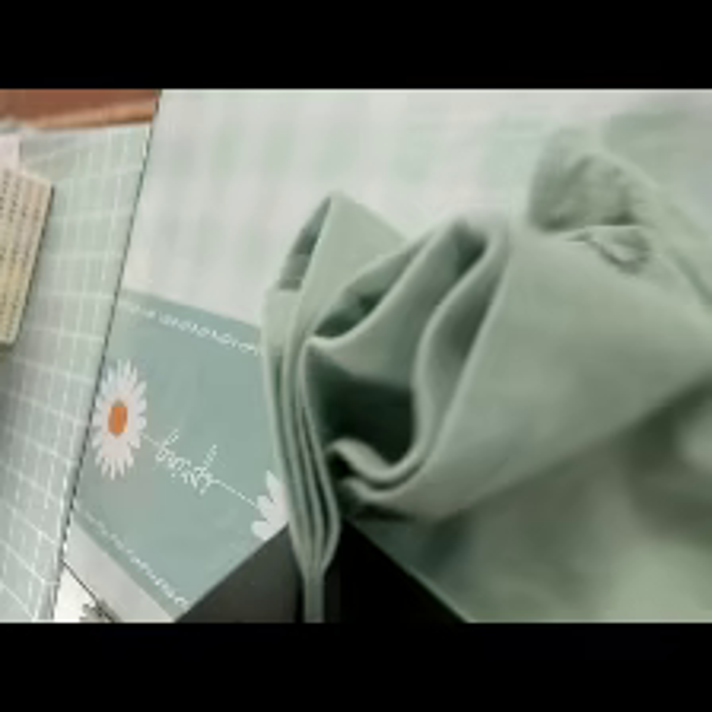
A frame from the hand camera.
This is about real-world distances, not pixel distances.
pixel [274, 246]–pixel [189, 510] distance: 233 mm
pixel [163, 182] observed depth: 732 mm
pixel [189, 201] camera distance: 689 mm
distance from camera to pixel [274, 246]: 574 mm
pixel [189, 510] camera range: 620 mm
